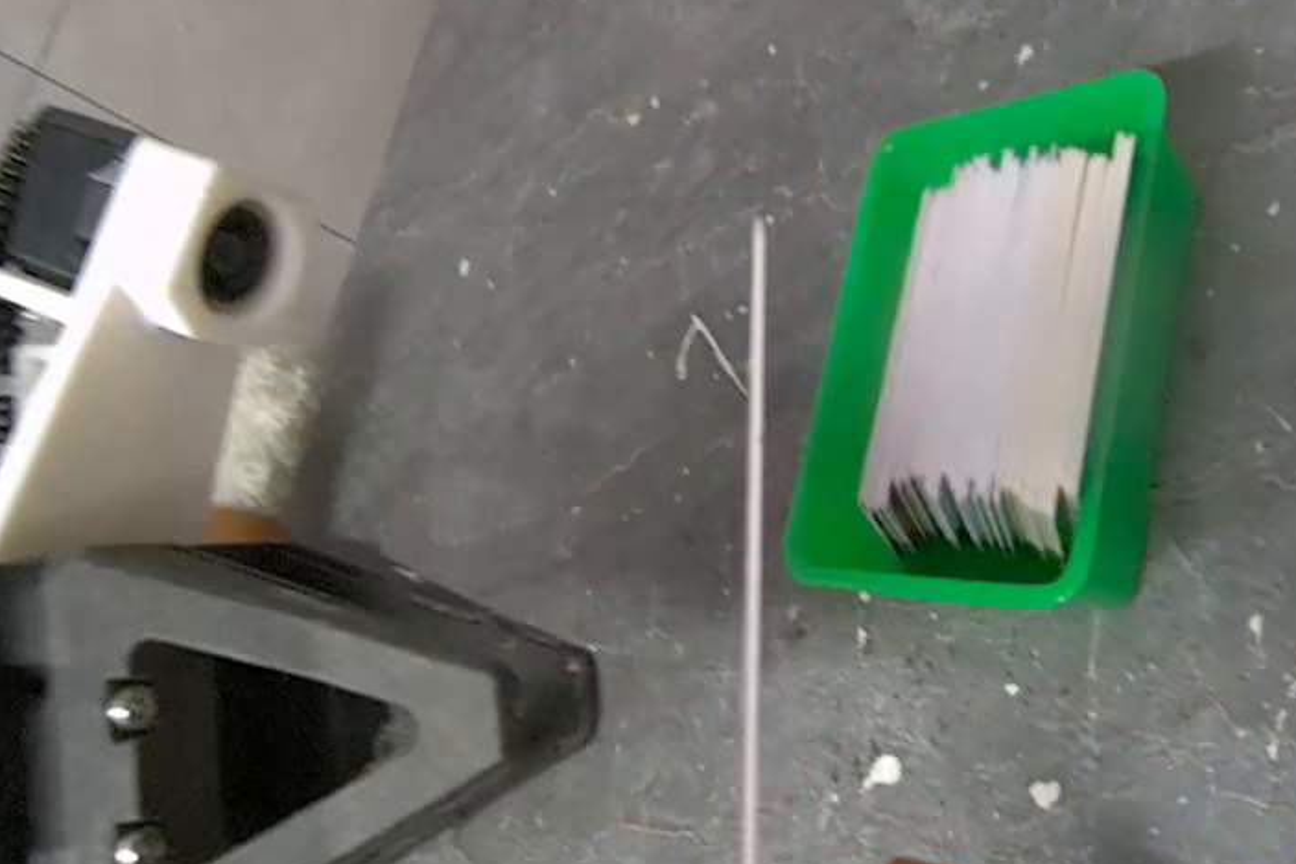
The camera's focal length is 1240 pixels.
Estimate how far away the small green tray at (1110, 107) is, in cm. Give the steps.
Physical size ≈ 9.4 cm
Opposite edges: (837, 307), (1167, 357)
Apparent size = sqrt((1167 - 837)^2 + (357 - 307)^2) = 334 px
Depth = focal length * physical size / apparent size = 1240 * 9.4 / 334 = 34.9 cm
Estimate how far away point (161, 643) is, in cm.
20.9
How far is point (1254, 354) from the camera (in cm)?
31.0
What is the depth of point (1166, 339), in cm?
32.0
